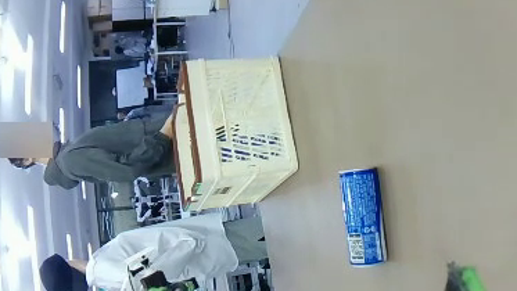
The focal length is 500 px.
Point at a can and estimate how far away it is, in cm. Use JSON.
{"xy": [361, 216], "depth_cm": 66.3}
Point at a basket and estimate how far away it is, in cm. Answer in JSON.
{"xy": [237, 133], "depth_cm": 96.0}
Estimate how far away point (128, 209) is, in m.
4.92
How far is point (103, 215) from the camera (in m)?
4.89
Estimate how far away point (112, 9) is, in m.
4.64
